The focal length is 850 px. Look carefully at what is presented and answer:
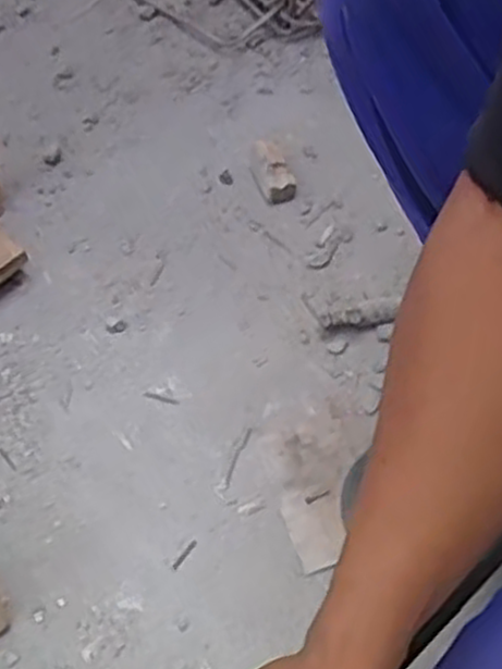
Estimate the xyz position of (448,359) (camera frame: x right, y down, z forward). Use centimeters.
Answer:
(8.2, 1.0, 35.1)

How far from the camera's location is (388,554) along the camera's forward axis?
0.38 meters

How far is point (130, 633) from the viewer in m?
0.72

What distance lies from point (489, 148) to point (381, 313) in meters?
0.56

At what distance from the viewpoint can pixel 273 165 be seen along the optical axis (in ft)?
3.35

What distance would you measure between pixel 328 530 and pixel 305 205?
0.42 meters

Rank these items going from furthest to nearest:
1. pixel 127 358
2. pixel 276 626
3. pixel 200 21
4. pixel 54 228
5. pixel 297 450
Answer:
pixel 200 21 → pixel 54 228 → pixel 127 358 → pixel 297 450 → pixel 276 626

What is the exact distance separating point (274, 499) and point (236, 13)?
2.565 ft

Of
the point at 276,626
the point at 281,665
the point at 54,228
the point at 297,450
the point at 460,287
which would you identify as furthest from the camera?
the point at 54,228

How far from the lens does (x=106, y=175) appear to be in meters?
1.08

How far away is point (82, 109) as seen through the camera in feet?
3.78

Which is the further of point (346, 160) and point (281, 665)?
point (346, 160)

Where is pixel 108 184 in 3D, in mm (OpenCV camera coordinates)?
(-175, -185, 1070)

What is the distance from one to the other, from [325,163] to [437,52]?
650 millimetres

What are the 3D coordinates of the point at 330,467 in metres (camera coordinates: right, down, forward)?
(0.074, 0.124, 0.789)

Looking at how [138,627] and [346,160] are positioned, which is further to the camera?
[346,160]

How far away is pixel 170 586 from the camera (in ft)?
2.44

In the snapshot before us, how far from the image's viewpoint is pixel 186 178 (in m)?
1.05

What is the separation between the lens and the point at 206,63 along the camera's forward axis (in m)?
1.21

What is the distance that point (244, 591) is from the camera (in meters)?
0.73

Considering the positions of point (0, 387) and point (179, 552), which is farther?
point (0, 387)

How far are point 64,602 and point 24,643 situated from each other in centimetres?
4.5

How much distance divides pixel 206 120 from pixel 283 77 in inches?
5.19
